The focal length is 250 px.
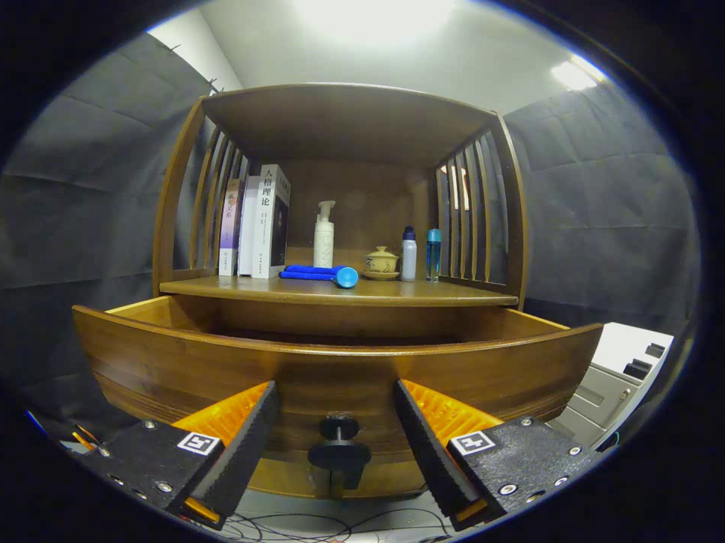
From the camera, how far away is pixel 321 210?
546 mm

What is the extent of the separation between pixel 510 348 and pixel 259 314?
423 millimetres

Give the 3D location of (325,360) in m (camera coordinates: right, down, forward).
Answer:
(-0.021, 0.060, 0.136)

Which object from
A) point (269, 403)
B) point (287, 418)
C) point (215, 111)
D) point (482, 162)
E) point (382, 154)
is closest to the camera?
point (269, 403)

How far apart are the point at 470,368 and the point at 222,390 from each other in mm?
172

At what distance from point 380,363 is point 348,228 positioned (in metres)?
0.550

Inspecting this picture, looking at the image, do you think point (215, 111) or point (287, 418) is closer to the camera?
point (287, 418)

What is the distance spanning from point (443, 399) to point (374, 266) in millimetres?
443

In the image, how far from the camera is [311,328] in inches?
17.91

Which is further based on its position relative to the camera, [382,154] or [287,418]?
[382,154]

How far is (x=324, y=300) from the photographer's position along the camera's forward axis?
286 mm

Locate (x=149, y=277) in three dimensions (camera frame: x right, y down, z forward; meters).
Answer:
(-0.816, 0.014, 0.697)

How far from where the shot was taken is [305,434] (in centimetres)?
13.6

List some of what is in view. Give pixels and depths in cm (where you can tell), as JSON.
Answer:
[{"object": "saucer", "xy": [381, 276], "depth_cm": 54.0}, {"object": "wooden countertop", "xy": [337, 292]}, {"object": "blue bottle", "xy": [433, 256], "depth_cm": 59.3}, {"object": "wooden drawer", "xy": [337, 362], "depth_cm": 13.7}, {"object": "white pump bottle", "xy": [322, 235], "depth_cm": 53.6}]

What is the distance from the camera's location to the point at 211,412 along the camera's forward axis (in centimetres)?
8.4

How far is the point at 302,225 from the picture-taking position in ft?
2.084

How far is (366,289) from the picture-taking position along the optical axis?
14.56 inches

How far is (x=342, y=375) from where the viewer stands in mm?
138
